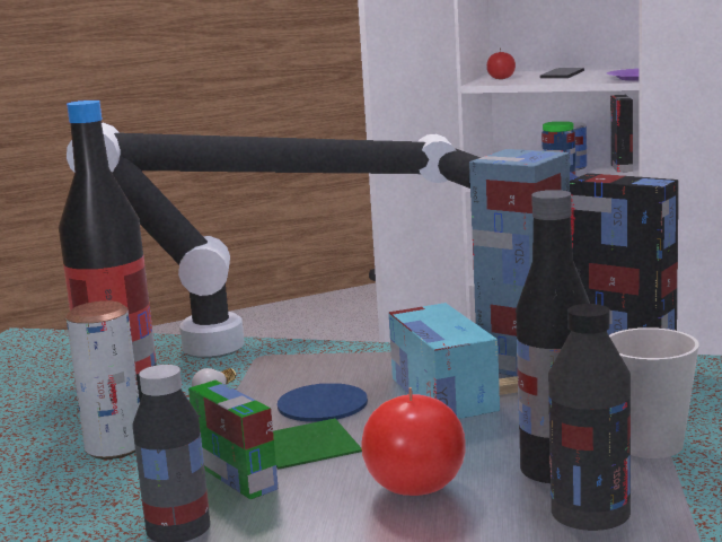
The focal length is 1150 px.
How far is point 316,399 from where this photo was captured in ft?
3.657

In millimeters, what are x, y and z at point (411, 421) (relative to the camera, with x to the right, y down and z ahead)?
(39, 116, 883)

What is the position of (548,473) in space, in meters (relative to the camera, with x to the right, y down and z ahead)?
(0.151, 0.162, 0.916)

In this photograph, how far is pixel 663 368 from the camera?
3.007ft

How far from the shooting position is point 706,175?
242.6 centimetres

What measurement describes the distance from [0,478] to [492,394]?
17.47 inches

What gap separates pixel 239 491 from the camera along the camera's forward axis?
938 millimetres

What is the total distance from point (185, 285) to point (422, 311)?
0.896ft

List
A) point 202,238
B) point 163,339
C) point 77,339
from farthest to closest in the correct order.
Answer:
point 163,339, point 202,238, point 77,339

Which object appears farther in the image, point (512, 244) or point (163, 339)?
point (163, 339)

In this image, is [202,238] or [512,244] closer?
[512,244]

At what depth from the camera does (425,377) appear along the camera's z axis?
1063mm

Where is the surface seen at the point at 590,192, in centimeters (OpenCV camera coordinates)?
(22.4, -7.7, 111.6)

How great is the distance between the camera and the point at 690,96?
237.6 centimetres

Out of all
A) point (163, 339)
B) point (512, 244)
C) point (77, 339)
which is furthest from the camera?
point (163, 339)

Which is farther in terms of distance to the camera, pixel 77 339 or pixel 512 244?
pixel 512 244

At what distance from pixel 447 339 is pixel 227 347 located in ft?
1.018

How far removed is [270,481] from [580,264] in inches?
15.82

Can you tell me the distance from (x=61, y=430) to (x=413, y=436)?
1.289 ft

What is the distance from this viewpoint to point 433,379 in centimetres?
104.3

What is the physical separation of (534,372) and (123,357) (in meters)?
0.361

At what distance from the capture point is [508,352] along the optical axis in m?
1.145

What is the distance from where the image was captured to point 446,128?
8.745 ft
